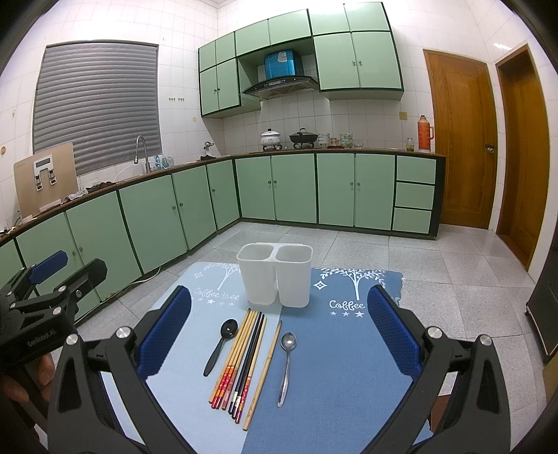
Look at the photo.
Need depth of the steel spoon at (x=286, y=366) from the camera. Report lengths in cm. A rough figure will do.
Around 31 cm.
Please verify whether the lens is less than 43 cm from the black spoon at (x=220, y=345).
Yes.
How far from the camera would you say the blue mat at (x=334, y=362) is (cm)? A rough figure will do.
Around 30 cm.
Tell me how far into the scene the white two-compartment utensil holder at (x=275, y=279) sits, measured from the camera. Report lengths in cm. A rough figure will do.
Around 44 cm.
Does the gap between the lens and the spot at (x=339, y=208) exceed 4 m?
No.
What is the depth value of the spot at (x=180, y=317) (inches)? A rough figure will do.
Around 4 in.
